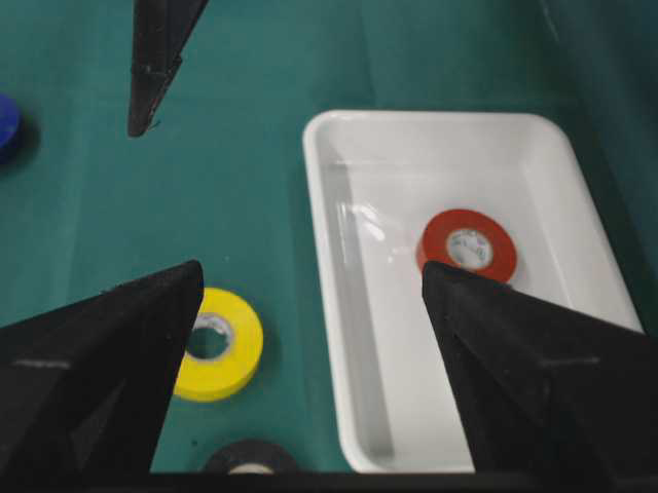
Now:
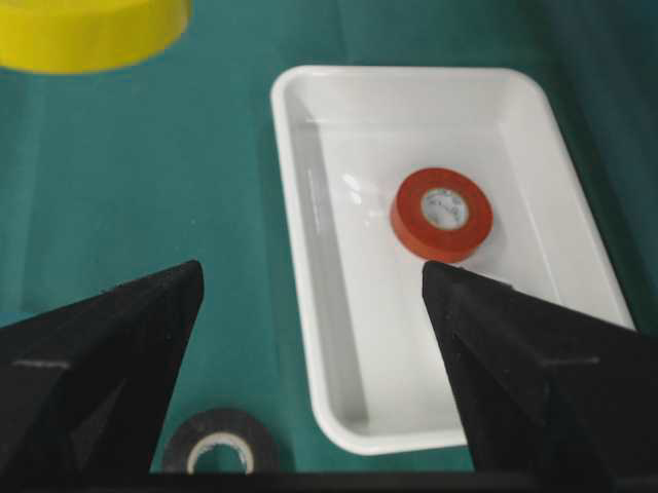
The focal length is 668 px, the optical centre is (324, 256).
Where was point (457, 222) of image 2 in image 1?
[481, 262]
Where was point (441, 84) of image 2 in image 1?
[466, 128]
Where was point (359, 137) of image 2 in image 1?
[386, 178]
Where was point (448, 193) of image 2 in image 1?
[473, 234]
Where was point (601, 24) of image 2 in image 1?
[623, 71]
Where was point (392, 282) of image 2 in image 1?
[417, 320]
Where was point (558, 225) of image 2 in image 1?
[581, 266]
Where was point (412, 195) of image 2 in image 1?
[438, 235]
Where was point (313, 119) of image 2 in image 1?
[342, 161]
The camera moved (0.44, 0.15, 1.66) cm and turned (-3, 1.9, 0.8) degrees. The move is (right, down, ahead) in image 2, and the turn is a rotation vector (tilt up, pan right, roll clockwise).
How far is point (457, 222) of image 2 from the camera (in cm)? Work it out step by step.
Match in image 1: (481, 262)
Lens distortion: small
Without the rotation = (481, 262) rotated by (3, -1.9, -0.8) degrees = (458, 225)
Shift in y = 225 − 222 = 3 px, too small to triangulate
Estimated depth ≈ 48.2 cm
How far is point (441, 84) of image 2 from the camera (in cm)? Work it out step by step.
Match in image 1: (466, 128)
Lens distortion: small
Without the rotation = (466, 128) rotated by (3, -1.9, -0.8) degrees = (442, 90)
Shift in y = 90 − 84 = 6 px, too small to triangulate
Estimated depth ≈ 52.6 cm
